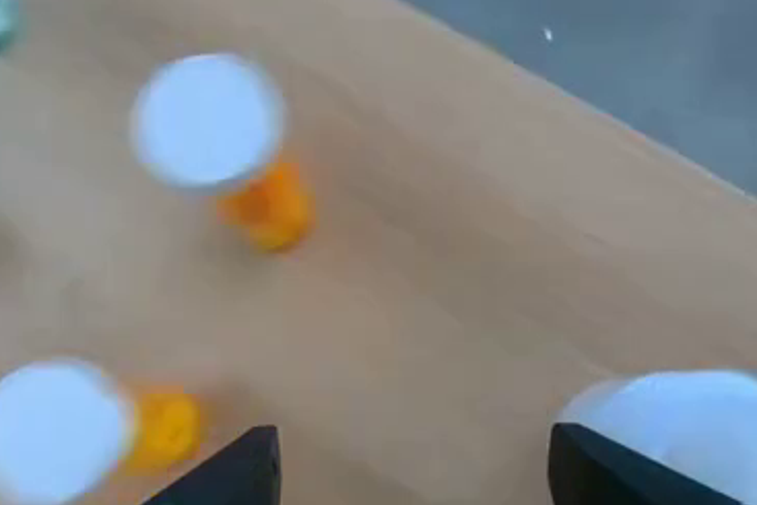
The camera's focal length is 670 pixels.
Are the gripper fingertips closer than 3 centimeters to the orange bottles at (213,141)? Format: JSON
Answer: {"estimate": false}
